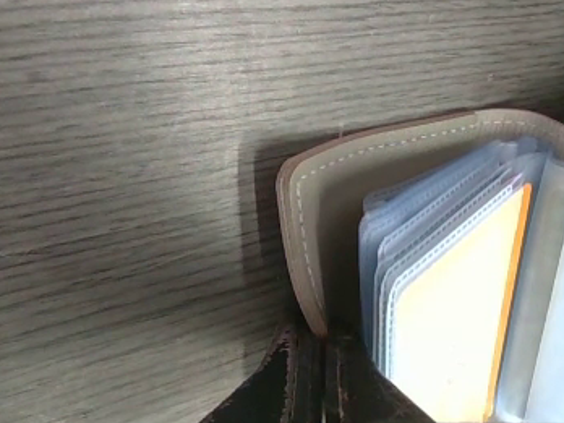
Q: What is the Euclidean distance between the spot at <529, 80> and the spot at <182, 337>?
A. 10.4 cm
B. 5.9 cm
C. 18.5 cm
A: A.
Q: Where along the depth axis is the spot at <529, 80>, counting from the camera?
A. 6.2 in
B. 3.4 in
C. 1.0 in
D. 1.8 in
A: A.
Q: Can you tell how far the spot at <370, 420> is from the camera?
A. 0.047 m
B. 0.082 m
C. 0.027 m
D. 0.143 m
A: B.
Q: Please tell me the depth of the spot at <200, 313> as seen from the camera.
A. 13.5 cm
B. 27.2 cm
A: A.
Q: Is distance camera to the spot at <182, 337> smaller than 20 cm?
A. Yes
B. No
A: A.
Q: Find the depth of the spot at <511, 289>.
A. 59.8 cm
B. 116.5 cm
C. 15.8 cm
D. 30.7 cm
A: C.
